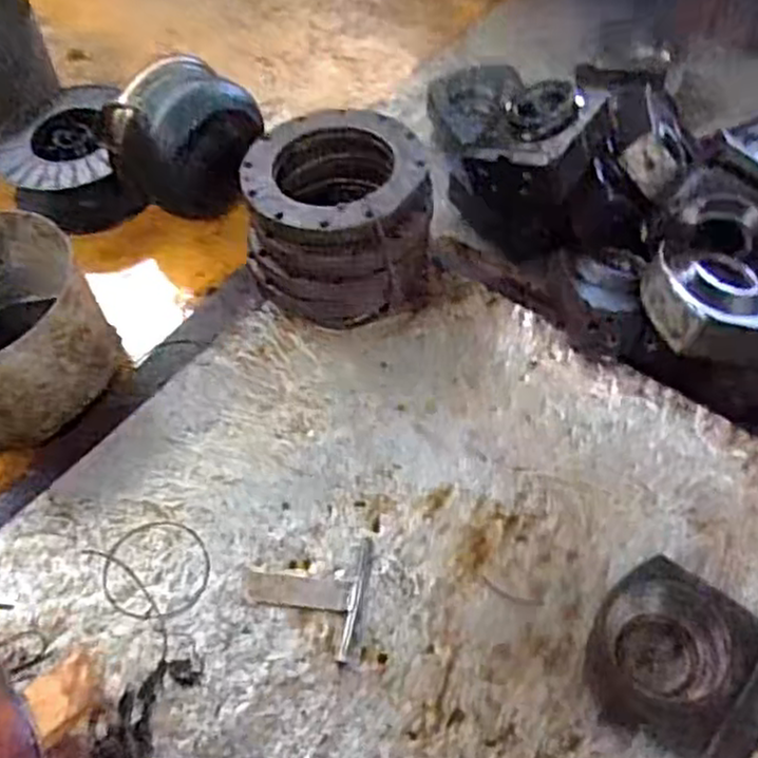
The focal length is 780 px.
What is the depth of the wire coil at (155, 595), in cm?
91.0
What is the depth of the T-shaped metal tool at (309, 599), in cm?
90.8
